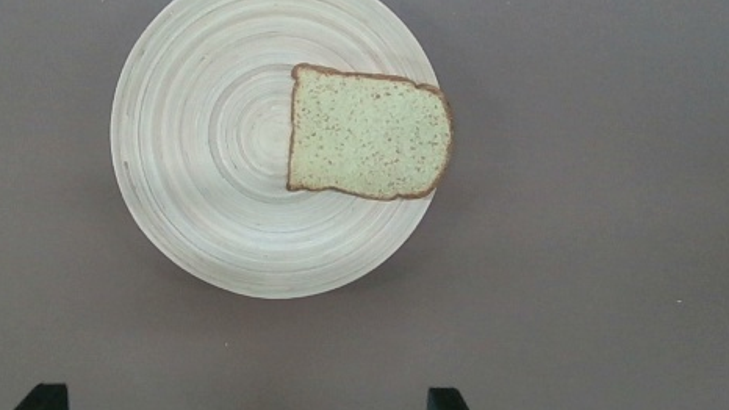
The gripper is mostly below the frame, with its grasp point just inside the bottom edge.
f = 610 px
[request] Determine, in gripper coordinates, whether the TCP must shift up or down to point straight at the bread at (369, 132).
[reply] up
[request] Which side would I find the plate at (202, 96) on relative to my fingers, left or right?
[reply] left
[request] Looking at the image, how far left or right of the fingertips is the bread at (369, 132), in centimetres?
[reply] right 8.0 cm
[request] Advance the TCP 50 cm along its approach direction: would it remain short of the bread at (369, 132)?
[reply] no
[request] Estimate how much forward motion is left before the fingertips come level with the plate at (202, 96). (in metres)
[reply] 0.406 m
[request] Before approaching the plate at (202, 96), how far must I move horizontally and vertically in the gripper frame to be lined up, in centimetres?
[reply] left 7.1 cm / up 9.5 cm
